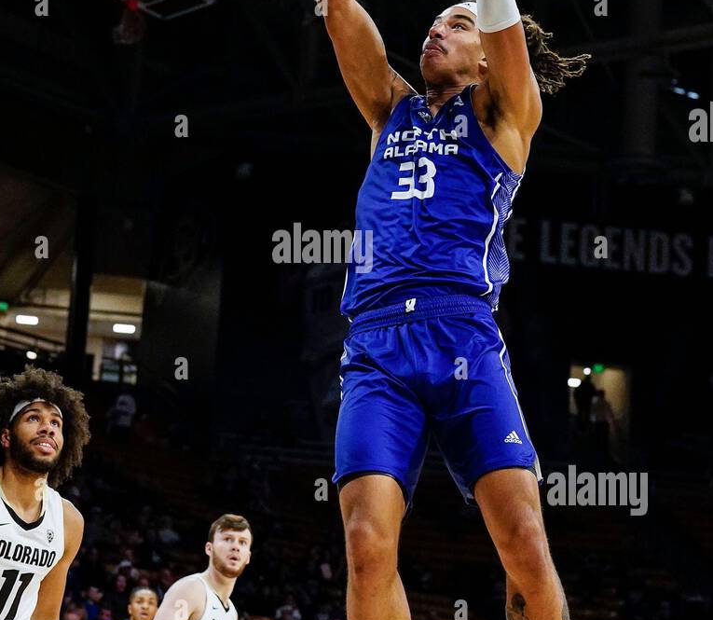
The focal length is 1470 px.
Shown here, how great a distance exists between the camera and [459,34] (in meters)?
4.42

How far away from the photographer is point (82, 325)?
2316 cm

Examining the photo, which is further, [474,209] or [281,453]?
[281,453]

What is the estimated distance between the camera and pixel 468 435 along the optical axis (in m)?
3.87

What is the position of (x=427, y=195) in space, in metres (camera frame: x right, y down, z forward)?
(0.20, -0.32, 4.15)

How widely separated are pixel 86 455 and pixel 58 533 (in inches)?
554

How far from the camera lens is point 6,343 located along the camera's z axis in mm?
26558

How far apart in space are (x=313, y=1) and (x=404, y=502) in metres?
14.6

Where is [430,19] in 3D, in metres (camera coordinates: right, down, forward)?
(1.11, -4.38, 22.15)

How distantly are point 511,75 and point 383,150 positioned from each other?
0.45 metres

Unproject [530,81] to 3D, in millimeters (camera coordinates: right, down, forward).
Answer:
(489, -640, 4134)

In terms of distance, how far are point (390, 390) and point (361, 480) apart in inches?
11.0

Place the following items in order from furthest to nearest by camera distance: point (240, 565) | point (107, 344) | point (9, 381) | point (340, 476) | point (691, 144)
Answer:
point (107, 344), point (691, 144), point (240, 565), point (9, 381), point (340, 476)

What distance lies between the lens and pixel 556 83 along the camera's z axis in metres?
4.75

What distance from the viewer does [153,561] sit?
16.1 m

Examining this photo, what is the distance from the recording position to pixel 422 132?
428 centimetres

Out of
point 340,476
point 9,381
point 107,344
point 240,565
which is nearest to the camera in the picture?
point 340,476

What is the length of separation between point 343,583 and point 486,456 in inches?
587

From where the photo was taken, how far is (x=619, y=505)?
23.3 meters

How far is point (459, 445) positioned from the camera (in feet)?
12.8

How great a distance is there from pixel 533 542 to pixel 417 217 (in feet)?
3.20

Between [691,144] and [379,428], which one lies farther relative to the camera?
[691,144]

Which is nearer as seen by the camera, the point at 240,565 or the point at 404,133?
the point at 404,133
